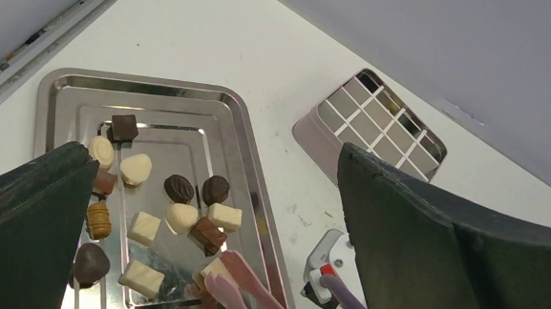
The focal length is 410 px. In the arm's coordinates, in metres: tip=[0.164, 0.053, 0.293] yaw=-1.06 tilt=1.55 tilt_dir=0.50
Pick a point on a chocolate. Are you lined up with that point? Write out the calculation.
Chocolate: pixel (178, 187)
Where the gripper would land if it went straight down: (79, 305)
Gap right in the picture ~ 0.075 m
Gap up in the picture ~ 0.122 m
Picture right, in the arm's axes = (cos(yaw), sin(yaw)) = (cos(-1.06), sin(-1.06)) = (0.489, -0.872)
Picture up, in the arm's axes = (-sin(yaw), cos(yaw)) = (0.872, 0.489)
Move = gap right * picture right + gap up * picture up = 0.075 * (0.489, -0.872) + 0.122 * (0.872, 0.489) = (0.143, -0.006) m
New position = tip + move = (0.164, 0.053) + (0.143, -0.006) = (0.307, 0.047) m
Distance to move = sqrt(0.143**2 + (-0.006)**2) = 0.143 m
Lined up (within 0.02 m)? 0.143 >= 0.02, so no
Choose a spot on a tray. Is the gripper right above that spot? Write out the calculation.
Tray: pixel (198, 142)
Where the gripper would land if it went straight down: (79, 305)
Gap right in the picture ~ 0.100 m
Gap up in the picture ~ 0.193 m
Picture right, in the arm's axes = (cos(yaw), sin(yaw)) = (cos(-1.06), sin(-1.06)) = (0.489, -0.872)
Picture up, in the arm's axes = (-sin(yaw), cos(yaw)) = (0.872, 0.489)
Move = gap right * picture right + gap up * picture up = 0.100 * (0.489, -0.872) + 0.193 * (0.872, 0.489) = (0.217, 0.007) m
New position = tip + move = (0.164, 0.053) + (0.217, 0.007) = (0.381, 0.060) m
Distance to move = sqrt(0.217**2 + 0.007**2) = 0.217 m
Lined up (within 0.02 m)? 0.217 >= 0.02, so no
